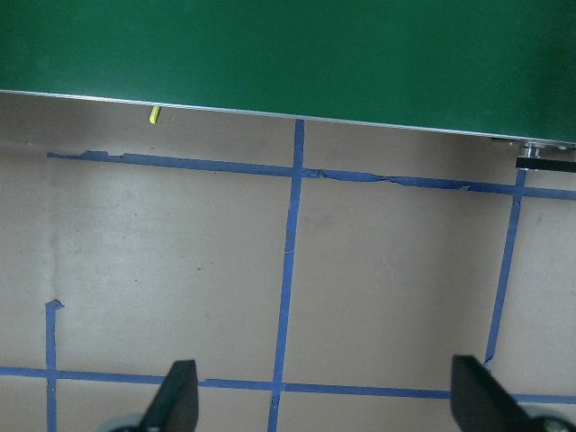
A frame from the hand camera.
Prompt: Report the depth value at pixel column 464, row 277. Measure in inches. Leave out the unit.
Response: 18.1

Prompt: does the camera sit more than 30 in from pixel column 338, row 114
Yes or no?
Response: no

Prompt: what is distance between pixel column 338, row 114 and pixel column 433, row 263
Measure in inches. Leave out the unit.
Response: 8.2

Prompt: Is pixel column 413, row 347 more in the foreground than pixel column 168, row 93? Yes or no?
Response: no

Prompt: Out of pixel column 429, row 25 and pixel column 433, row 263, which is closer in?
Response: pixel column 429, row 25

